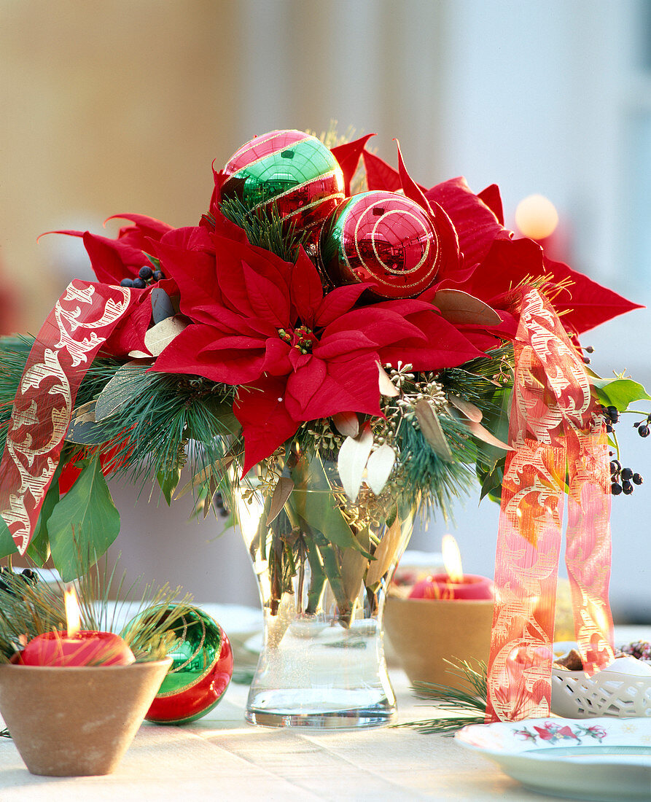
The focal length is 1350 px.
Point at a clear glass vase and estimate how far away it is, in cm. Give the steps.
Pixel: (321, 599)
Opposite edges: (318, 459), (326, 727)
Size in pixels = √((326 - 318)² + (727 - 459)²) = 268 px
Actual size ≈ 18.7 cm
Distance = focal length × actual size / size in pixels = 1350 × 18.7 / 268 = 94.2 cm
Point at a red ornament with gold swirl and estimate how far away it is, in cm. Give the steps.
Pixel: (383, 245)
Opposite edges: (322, 233), (442, 256)
Size in pixels = √((442 - 322)² + (256 - 233)²) = 122 px
Actual size ≈ 8.5 cm
Distance = focal length × actual size / size in pixels = 1350 × 8.5 / 122 = 94.1 cm
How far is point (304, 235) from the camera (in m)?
0.973
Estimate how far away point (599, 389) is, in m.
0.951
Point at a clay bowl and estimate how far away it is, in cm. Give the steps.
Pixel: (439, 636)
Opposite edges: (388, 635), (490, 636)
Size in pixels = √((490 - 388)² + (636 - 635)²) = 102 px
Actual size ≈ 8.1 cm
Distance = focal length × actual size / size in pixels = 1350 × 8.1 / 102 = 107.2 cm
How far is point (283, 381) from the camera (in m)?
0.907
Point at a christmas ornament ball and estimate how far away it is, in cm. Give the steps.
Pixel: (286, 178)
Opposite edges: (227, 162), (343, 195)
Size in pixels = √((343 - 227)² + (195 - 162)²) = 121 px
Actual size ≈ 8.6 cm
Distance = focal length × actual size / size in pixels = 1350 × 8.6 / 121 = 96.0 cm
